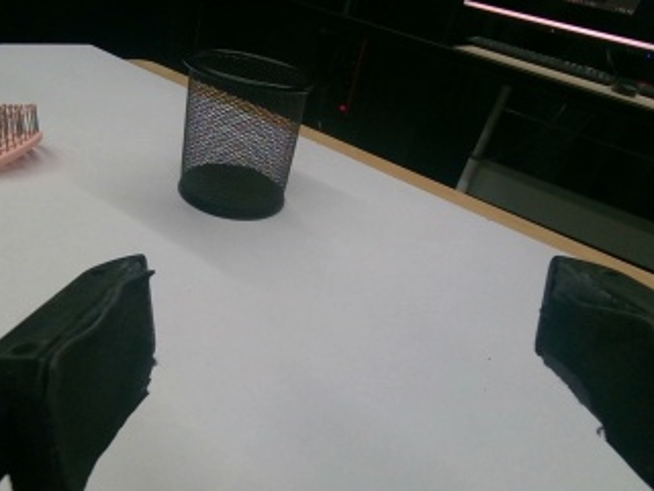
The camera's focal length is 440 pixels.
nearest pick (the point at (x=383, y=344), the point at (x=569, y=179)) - The point at (x=383, y=344)
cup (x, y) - (x=242, y=131)
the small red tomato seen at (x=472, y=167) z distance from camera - Not in this picture
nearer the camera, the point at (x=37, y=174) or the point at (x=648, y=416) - The point at (x=648, y=416)
